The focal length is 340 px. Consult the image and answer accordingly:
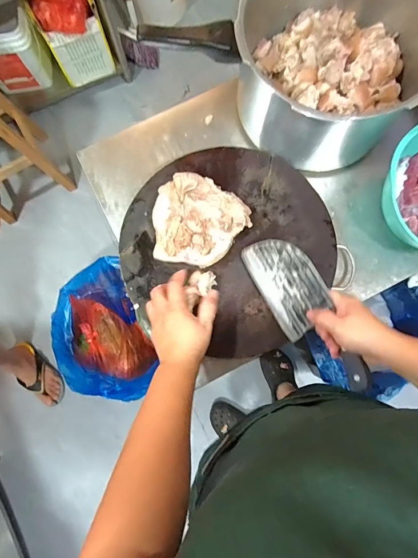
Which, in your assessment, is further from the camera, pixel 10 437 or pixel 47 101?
pixel 47 101

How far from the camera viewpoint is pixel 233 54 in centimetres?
49.4

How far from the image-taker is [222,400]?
1.23 metres

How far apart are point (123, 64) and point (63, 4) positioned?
0.33 meters

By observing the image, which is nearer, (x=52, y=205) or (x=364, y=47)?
(x=364, y=47)

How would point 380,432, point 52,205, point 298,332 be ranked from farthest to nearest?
point 52,205
point 298,332
point 380,432

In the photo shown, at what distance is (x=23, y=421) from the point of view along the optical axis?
123.9 cm

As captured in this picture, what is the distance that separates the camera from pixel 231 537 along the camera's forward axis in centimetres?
20.3

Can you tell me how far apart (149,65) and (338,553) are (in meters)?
1.69

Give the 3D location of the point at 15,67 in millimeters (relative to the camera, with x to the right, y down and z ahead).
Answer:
(-708, -775, 1231)

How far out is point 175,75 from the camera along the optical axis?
1449 mm

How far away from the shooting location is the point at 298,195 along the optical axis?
551mm

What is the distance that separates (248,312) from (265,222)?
15.1 cm

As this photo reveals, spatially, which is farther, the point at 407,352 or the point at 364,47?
the point at 364,47

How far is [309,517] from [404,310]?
2.926ft

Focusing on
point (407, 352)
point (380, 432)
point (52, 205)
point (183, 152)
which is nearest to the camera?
point (380, 432)

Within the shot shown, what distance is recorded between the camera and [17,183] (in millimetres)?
1419

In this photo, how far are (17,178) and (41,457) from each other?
1.11 meters

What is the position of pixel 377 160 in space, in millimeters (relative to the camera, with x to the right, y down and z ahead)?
(311, -218, 622)

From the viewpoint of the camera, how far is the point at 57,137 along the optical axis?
1.44 m

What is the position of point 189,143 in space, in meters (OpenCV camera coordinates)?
(-0.036, -0.251, 0.625)

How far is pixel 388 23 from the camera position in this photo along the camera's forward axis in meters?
0.55

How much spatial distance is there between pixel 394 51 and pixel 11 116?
1228mm
